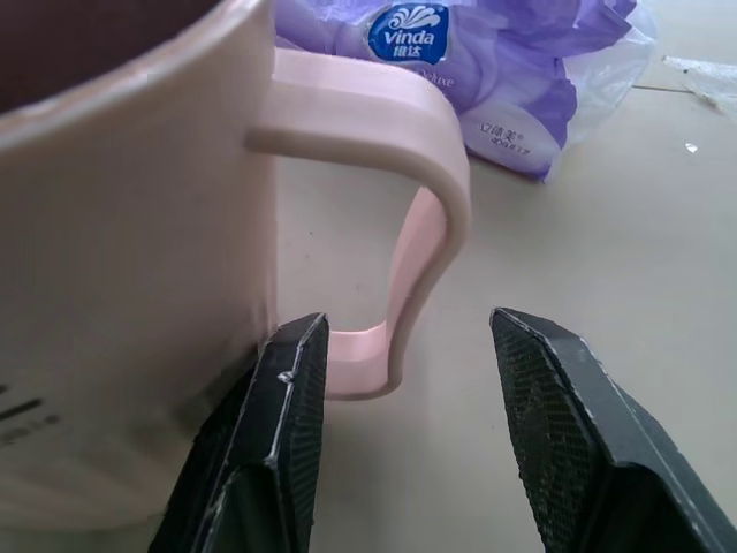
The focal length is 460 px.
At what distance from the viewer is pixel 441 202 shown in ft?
0.216

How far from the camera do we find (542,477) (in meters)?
0.072

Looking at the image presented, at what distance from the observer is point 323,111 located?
61mm

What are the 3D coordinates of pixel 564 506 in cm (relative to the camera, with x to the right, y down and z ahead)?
(2.9, 3.3, 6.5)

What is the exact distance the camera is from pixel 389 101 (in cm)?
6.4

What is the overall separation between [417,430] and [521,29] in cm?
14.4

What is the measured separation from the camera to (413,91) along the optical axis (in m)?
0.068

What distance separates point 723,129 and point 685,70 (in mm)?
53

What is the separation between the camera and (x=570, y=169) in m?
0.197

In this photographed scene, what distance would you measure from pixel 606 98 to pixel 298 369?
179 mm

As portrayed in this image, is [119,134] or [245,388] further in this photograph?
[245,388]

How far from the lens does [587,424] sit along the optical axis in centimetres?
6.0

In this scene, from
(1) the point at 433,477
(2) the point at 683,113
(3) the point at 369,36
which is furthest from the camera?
(2) the point at 683,113

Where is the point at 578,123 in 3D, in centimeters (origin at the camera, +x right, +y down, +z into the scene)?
(8.7, -6.1, 18.0)

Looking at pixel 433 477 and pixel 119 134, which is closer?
pixel 119 134

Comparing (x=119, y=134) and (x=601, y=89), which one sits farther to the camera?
(x=601, y=89)

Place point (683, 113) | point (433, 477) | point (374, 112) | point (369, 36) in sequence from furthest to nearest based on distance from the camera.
1. point (683, 113)
2. point (369, 36)
3. point (433, 477)
4. point (374, 112)

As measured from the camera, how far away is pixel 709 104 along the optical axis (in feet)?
0.787

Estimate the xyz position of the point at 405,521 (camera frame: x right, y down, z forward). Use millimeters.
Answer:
(10, 53, 98)

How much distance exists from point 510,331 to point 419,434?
1.54 inches

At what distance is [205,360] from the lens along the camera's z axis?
0.220ft

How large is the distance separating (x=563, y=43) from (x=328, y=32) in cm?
8.8
